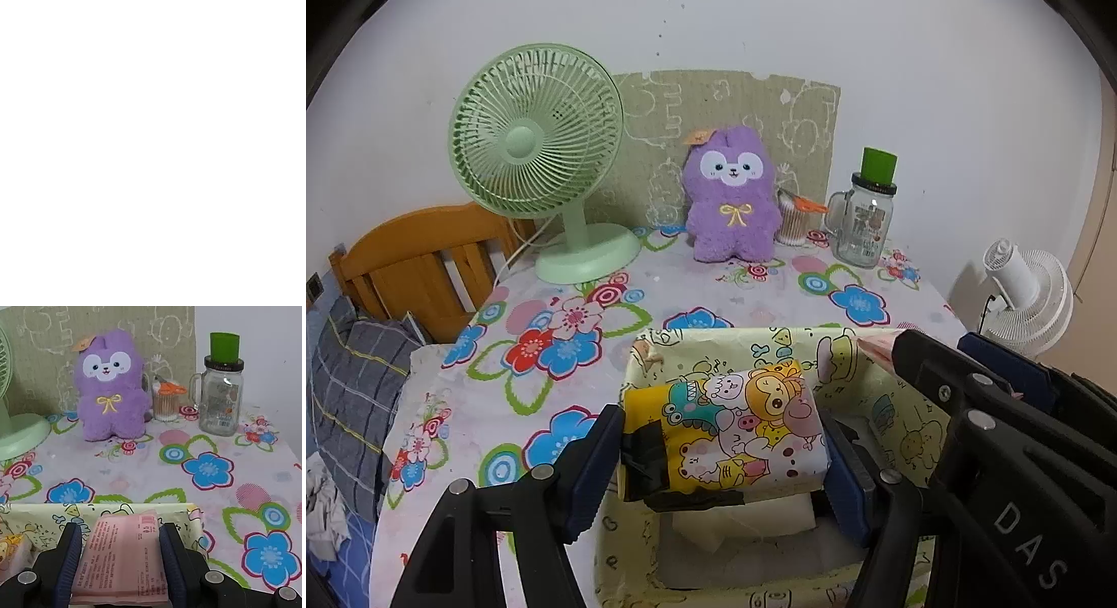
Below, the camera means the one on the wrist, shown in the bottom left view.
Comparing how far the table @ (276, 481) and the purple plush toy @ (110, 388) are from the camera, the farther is the purple plush toy.
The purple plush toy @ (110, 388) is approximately 13 centimeters in width.
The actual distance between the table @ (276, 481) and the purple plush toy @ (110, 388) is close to 32 centimeters.
